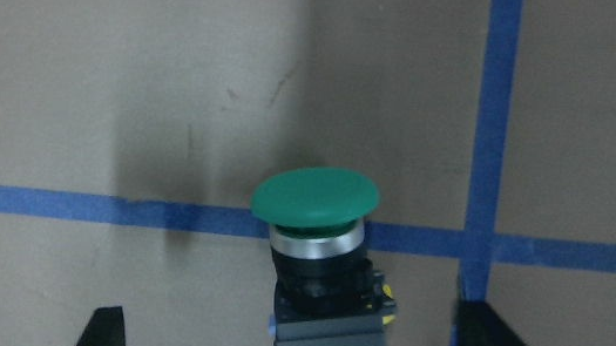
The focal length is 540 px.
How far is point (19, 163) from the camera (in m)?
0.190
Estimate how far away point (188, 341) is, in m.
0.196
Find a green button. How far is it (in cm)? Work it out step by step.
Location: (323, 196)
Opposite edges: (252, 197), (378, 197)
Apparent size = 378 - 252 = 126 px
True size ≈ 4.0 cm
Distance from the camera = focal length · true size / apparent size = 540 · 4.0 / 126 = 17.1 cm
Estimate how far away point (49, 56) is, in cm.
18.5
